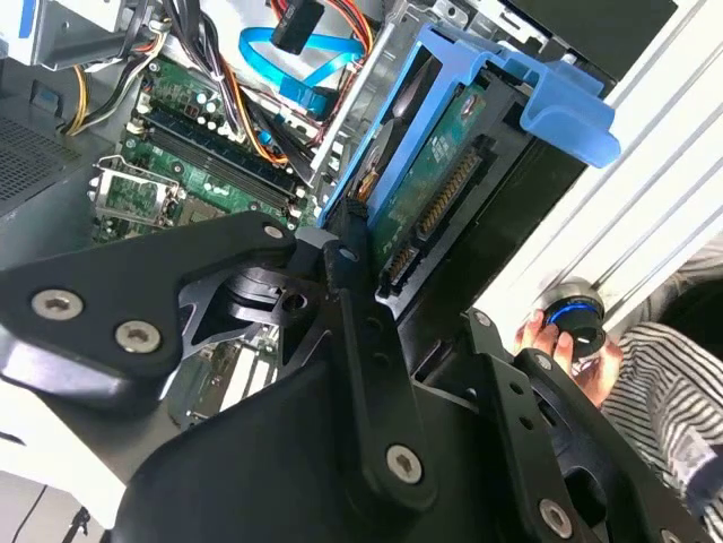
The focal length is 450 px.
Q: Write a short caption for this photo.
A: Robot gripper over an open computer case
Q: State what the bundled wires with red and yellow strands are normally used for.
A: Carrying electrical power
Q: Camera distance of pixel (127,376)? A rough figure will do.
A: 61 mm.
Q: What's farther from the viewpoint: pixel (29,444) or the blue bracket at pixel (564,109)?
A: The blue bracket at pixel (564,109).
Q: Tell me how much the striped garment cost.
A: The photo can't show what the striped garment cost.
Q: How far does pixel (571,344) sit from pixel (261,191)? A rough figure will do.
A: 332 mm.
